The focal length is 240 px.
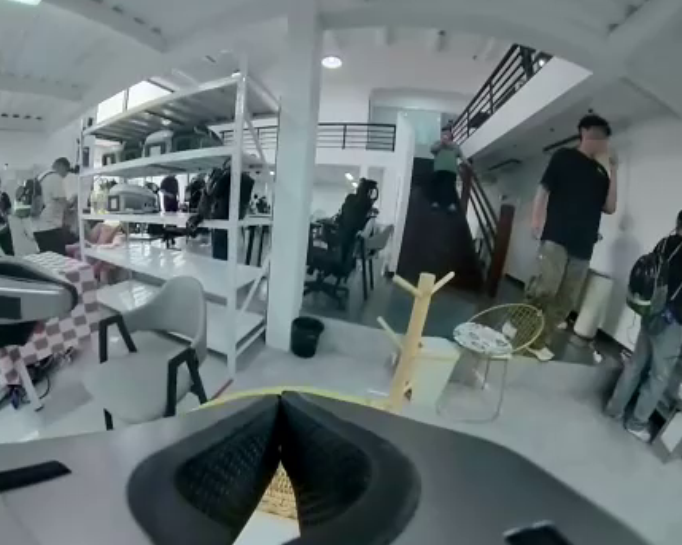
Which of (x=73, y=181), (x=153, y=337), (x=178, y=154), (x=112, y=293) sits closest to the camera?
(x=178, y=154)

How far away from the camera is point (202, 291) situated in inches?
35.48

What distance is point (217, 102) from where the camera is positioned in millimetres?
1283

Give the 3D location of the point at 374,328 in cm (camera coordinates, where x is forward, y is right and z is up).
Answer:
(190.6, 27.1, -43.8)

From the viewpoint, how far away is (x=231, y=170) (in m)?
1.17

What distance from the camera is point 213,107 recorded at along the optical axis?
1.36m

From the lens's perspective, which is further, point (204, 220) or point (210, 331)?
point (210, 331)

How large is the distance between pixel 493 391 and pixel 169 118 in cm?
337.1

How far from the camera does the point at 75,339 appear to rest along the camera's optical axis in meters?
0.82

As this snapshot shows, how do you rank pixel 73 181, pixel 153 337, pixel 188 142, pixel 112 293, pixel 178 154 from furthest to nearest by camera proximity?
1. pixel 73 181
2. pixel 112 293
3. pixel 153 337
4. pixel 188 142
5. pixel 178 154

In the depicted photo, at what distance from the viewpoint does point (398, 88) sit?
5999 millimetres

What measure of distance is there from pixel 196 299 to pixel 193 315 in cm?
7.4

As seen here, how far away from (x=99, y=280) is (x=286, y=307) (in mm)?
2629

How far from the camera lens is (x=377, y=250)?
256.4 cm

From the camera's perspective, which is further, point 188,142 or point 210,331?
point 210,331

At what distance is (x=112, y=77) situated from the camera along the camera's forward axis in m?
1.52

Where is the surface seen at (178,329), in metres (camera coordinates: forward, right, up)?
(0.920, -0.733, -0.270)

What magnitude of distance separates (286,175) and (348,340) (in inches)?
53.75

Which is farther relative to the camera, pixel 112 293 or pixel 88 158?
pixel 88 158

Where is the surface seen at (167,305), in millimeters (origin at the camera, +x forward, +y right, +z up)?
(904, -782, -157)

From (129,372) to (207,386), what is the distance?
66.7cm

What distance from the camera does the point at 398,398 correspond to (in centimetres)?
39.2

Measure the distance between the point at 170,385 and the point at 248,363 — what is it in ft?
3.48
